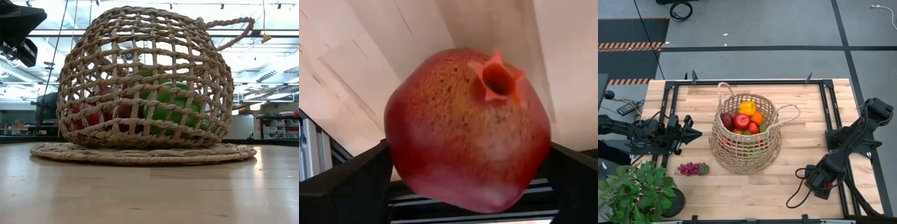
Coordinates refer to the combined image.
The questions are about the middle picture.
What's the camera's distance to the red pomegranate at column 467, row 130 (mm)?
72 millimeters
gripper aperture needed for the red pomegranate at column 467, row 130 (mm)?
64 millimeters
